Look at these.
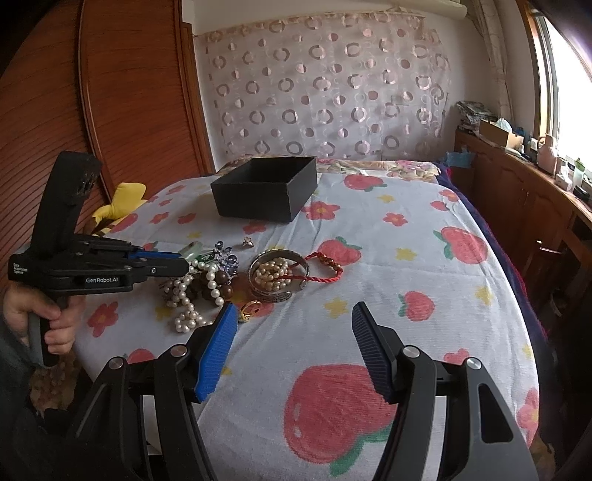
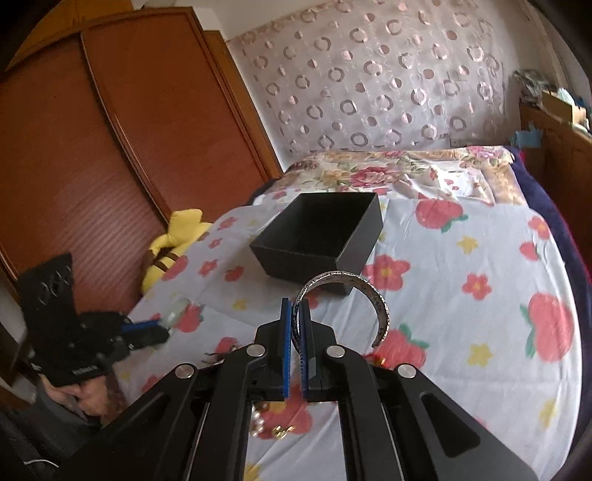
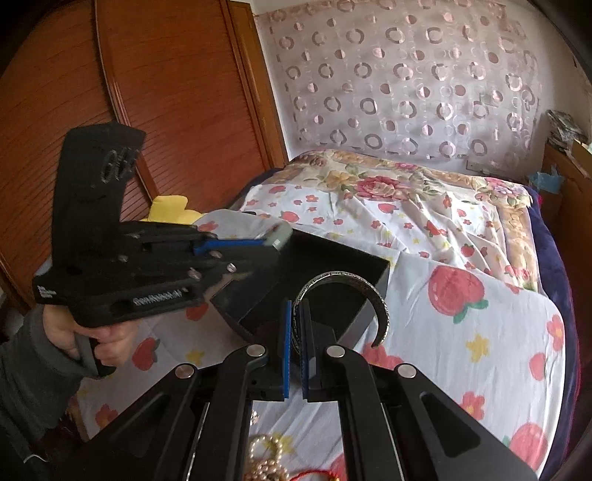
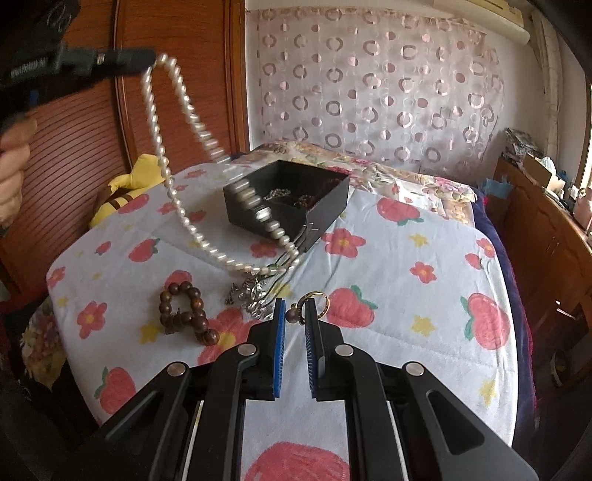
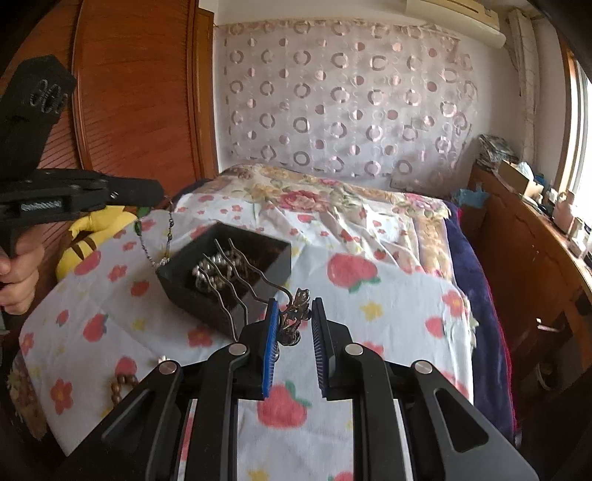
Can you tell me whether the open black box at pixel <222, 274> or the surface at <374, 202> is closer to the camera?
Between the open black box at pixel <222, 274> and the surface at <374, 202>, the lens is nearest to the open black box at pixel <222, 274>.
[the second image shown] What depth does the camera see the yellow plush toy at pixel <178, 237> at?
Judging by eye, the yellow plush toy at pixel <178, 237> is 0.722 m from the camera.
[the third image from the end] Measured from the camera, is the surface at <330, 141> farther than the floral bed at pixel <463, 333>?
Yes
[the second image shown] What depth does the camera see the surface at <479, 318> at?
The distance between the camera and the surface at <479, 318> comes out to 0.154 m.
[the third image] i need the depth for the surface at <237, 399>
The surface at <237, 399> has a depth from the camera of 0.054 m.
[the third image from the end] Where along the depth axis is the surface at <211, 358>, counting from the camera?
The surface at <211, 358> sits 0.218 m from the camera.
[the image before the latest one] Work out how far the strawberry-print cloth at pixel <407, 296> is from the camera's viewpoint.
The strawberry-print cloth at pixel <407, 296> lies at roughly 0.215 m from the camera.
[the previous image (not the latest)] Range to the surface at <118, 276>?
The surface at <118, 276> appears at a camera distance of 0.232 m.
